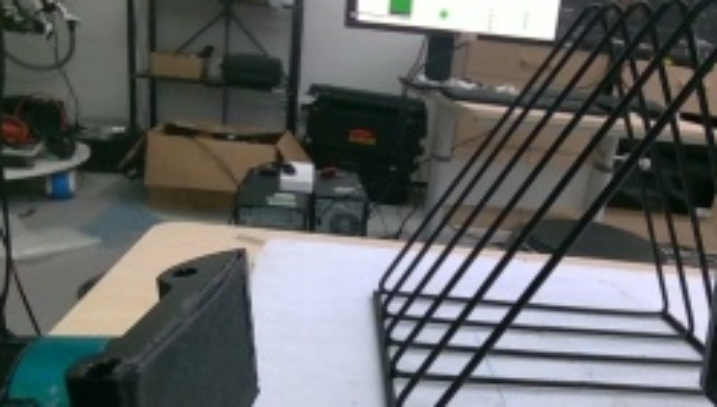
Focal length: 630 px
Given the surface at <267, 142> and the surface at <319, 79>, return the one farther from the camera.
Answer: surface at <319, 79>
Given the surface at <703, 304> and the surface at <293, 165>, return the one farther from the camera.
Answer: surface at <293, 165>
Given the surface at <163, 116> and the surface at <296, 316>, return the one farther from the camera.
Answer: surface at <163, 116>
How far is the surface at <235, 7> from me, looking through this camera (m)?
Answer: 3.27
